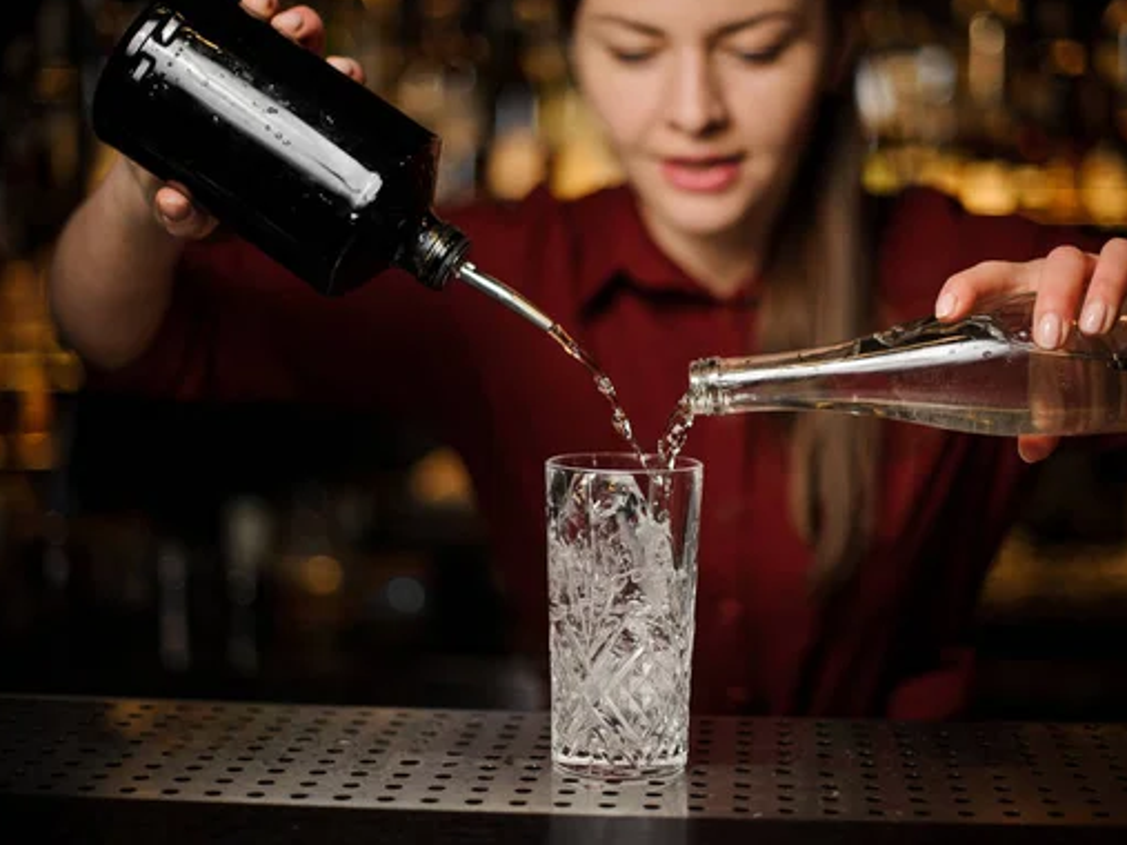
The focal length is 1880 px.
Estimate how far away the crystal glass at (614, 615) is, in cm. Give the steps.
Edges: (622, 453), (622, 776)
True size ≈ 20.0 cm
Apparent size = 776 - 453 = 323 px
Depth = focal length * true size / apparent size = 1880 * 20.0 / 323 = 116.4 cm
